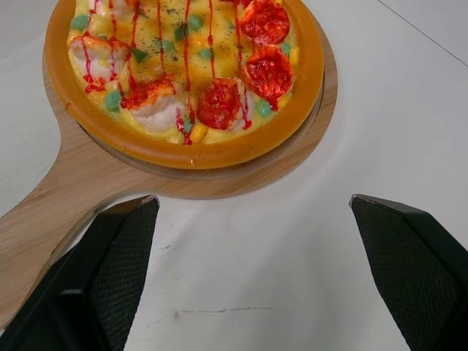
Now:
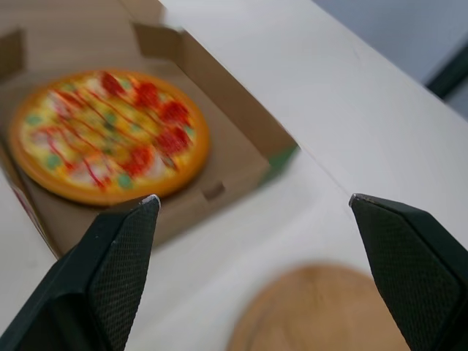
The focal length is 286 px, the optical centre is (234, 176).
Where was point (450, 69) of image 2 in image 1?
out of view
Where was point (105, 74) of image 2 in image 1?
out of view
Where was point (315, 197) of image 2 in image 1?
out of view
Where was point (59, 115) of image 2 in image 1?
out of view
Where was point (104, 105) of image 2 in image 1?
out of view
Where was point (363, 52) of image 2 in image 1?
out of view
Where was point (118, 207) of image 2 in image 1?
on the gripper
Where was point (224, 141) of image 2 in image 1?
out of view
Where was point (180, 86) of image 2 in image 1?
out of view
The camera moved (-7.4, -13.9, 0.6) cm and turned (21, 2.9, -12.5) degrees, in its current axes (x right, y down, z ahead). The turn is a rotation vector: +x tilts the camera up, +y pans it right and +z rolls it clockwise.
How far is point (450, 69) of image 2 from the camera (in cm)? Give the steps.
In image 1: out of view, so can't triangulate
Depth ≈ 70.7 cm
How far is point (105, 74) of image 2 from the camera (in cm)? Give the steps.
In image 1: out of view, so can't triangulate
Depth ≈ 30.2 cm
